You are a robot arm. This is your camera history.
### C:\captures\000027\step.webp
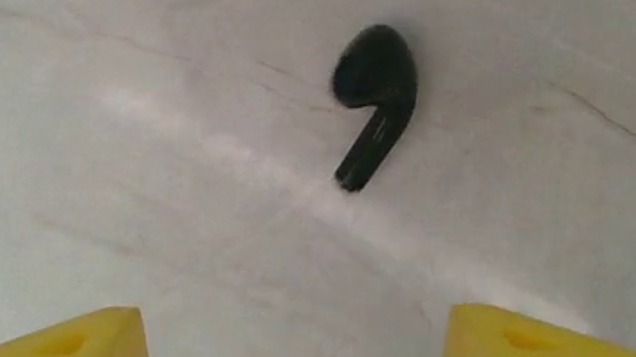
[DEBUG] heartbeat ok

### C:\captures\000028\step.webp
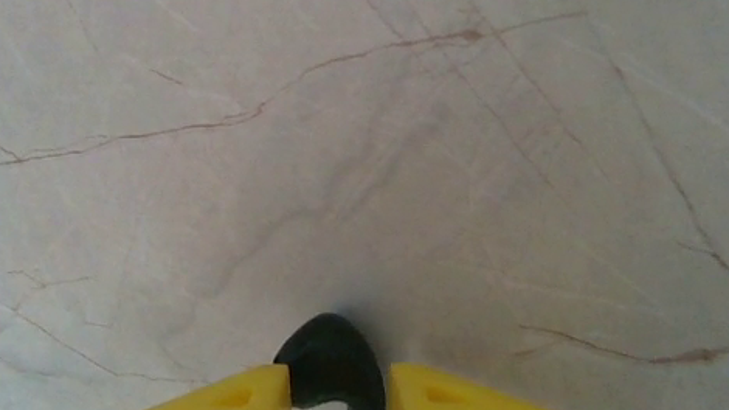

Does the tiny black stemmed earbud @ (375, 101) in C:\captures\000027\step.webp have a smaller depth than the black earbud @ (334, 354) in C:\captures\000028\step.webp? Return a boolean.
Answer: False
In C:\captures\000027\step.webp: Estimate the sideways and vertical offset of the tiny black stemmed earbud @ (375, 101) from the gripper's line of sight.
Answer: 1.5 centimetres to the right and 1.4 centimetres up
